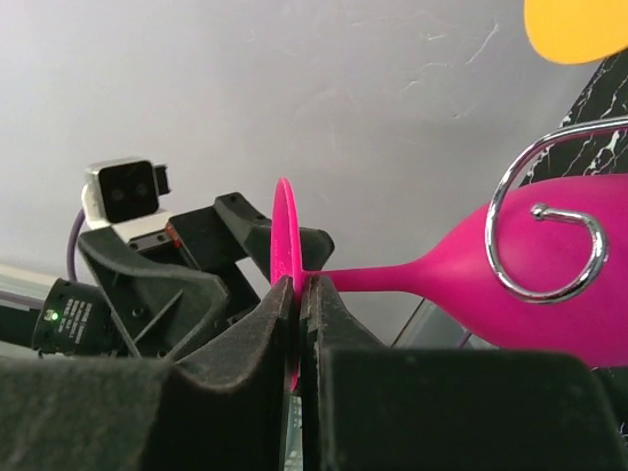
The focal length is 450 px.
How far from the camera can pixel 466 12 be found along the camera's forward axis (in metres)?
0.543

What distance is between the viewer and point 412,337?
31.07 inches

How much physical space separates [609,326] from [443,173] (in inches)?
20.88

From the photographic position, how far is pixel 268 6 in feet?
1.721

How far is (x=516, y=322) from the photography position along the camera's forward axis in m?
0.159

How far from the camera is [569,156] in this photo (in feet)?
1.849

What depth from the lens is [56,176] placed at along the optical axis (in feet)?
2.038

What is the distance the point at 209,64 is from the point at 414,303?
1.663 feet

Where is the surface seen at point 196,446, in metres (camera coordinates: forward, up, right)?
(0.044, -0.021, -0.012)

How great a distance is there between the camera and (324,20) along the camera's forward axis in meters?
0.537

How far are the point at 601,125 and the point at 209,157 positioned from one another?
54.7cm

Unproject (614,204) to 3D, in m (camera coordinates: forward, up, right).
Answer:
(0.156, 0.011, 0.107)

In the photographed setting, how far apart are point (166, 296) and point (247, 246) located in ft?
0.258

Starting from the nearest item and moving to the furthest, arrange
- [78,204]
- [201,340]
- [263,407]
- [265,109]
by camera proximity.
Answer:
[263,407] < [201,340] < [265,109] < [78,204]

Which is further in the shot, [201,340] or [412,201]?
[412,201]

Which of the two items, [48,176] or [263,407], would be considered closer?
[263,407]

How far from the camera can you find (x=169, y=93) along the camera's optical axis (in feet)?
1.872

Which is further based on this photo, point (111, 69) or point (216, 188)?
point (216, 188)

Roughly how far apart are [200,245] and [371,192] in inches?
15.77

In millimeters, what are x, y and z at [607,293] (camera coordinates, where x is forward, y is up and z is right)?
(146, -19, 98)

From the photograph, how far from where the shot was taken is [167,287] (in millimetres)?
239

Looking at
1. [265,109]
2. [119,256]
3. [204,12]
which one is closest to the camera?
[119,256]
